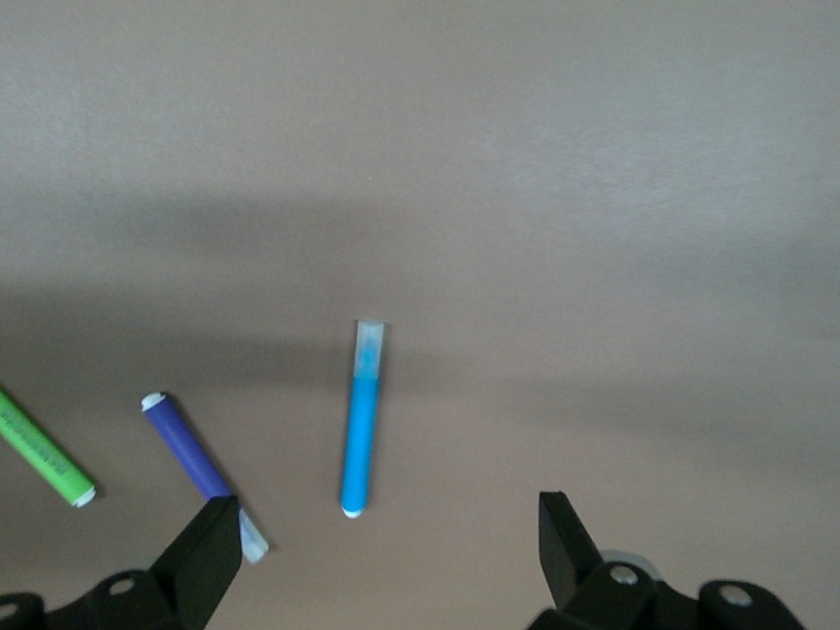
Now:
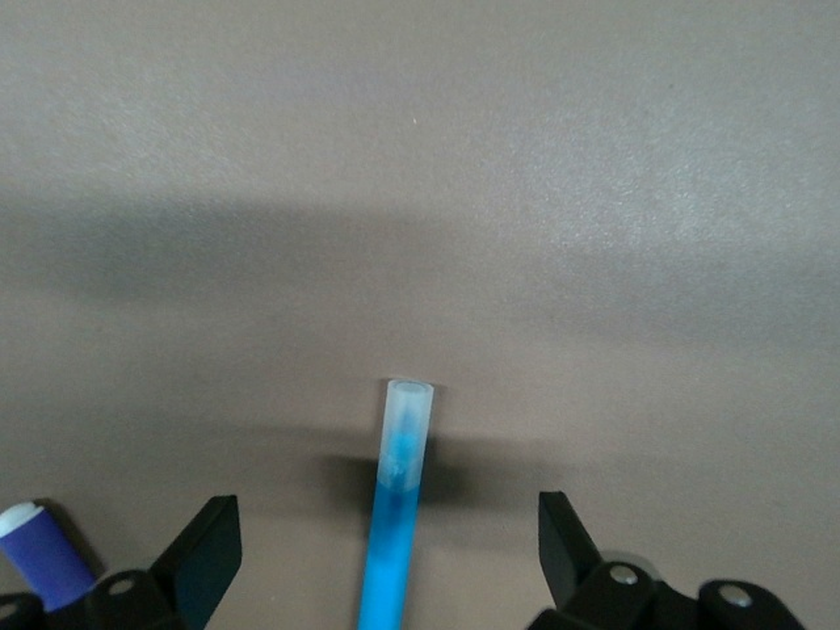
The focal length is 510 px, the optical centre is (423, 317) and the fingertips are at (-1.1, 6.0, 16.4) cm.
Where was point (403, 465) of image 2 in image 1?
[367, 367]
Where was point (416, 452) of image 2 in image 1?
[375, 360]
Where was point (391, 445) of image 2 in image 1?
[361, 357]
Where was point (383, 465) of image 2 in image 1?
[357, 368]
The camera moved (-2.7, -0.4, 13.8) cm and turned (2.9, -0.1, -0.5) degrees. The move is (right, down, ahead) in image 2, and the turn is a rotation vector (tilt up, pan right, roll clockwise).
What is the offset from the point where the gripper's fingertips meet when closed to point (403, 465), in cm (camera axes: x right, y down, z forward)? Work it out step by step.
Same point in image 1: (367, 367)
Lens distortion: small
With the camera's turn undone = (367, 367) rotated by (-2.9, 0.1, 0.5) degrees = (367, 393)
Parallax in y = 393 - 465 = -72 px
Pixels from centre = 393 - 317 = 76 px
Depth = (focal length × move down - pixels from centre × move ahead) / parallax = (510 × (-0.4) - 76 × 13.8) / (-72) = (-204 - 1048.8) / (-72) = -1252.8 / (-72) = 17.4 cm
Right of the camera = (x - centre x) × depth / focal length = (403 - 423) × 17.4 / 510 = -0.7 cm
Down from the camera = (y - centre y) × depth / focal length = (465 - 317) × 17.4 / 510 = 5.0 cm
Offset = (right, down, depth) - fingertips = (-0.7, 5.0, 17.4) - (-1.1, 6.0, 16.4) = (0.4, -1.0, 1.0) cm
Between the fingers? maybe
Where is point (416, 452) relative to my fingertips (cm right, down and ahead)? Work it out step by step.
Same point in image 1: (375, 360)
Lens distortion: small
With the camera's turn undone = (375, 360) rotated by (-2.9, 0.1, 0.5) degrees = (375, 386)
Parallax in y = 386 - 452 = -66 px
Pixels from centre = 386 - 317 = 69 px
Depth = (focal length × move down - pixels from centre × move ahead) / parallax = (510 × (-0.4) - 69 × 13.8) / (-66) = (-204 - 952.2) / (-66) = -1156.2 / (-66) = 17.5 cm
Right of the camera = (x - centre x) × depth / focal length = (416 - 423) × 17.5 / 510 = -0.2 cm
Down from the camera = (y - centre y) × depth / focal length = (452 - 317) × 17.5 / 510 = 4.6 cm
Offset = (right, down, depth) - fingertips = (-0.2, 4.6, 17.5) - (-1.1, 6.0, 16.4) = (0.9, -1.4, 1.1) cm
Between the fingers? maybe
